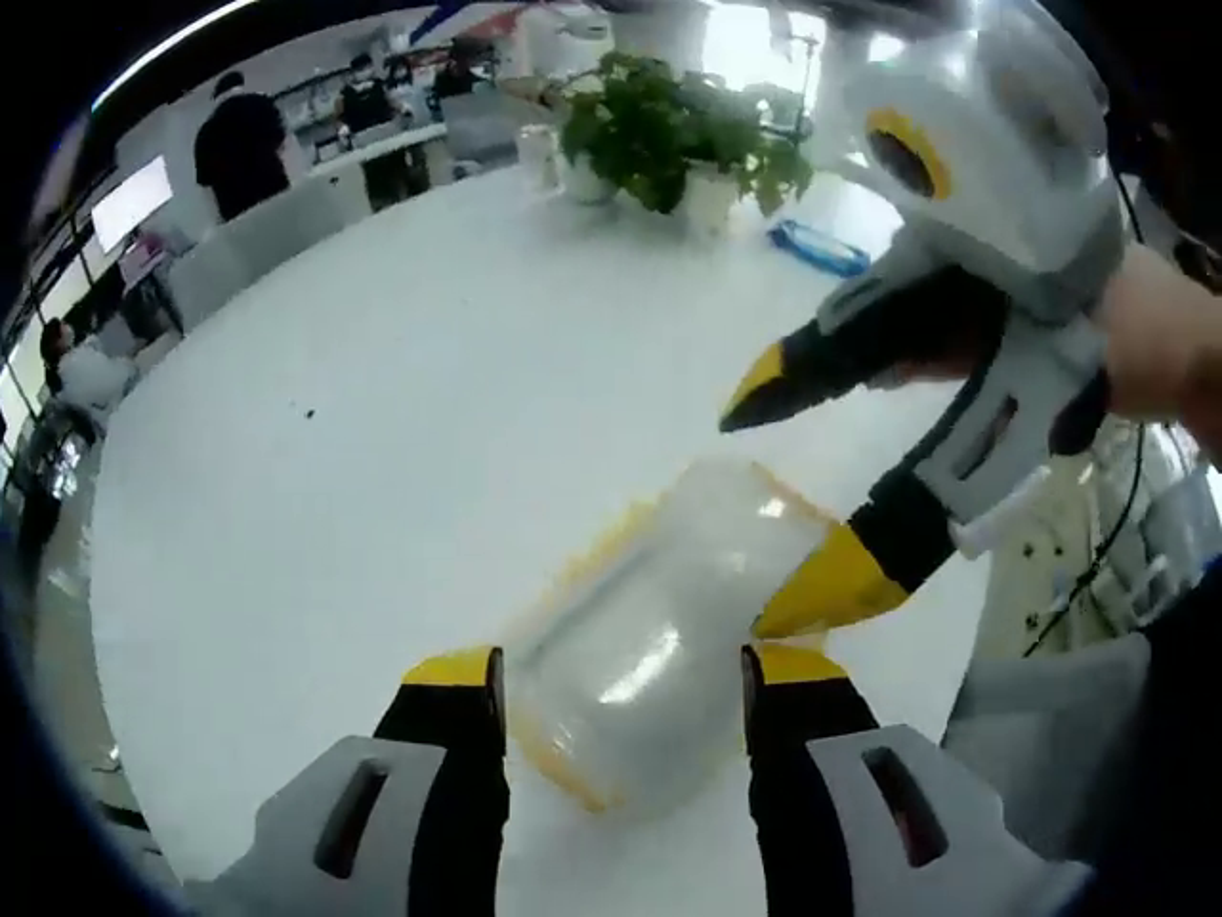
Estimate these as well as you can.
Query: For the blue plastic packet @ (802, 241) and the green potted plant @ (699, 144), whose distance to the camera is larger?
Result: the blue plastic packet
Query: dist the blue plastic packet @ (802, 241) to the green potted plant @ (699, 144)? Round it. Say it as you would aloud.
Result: twenty-four centimetres
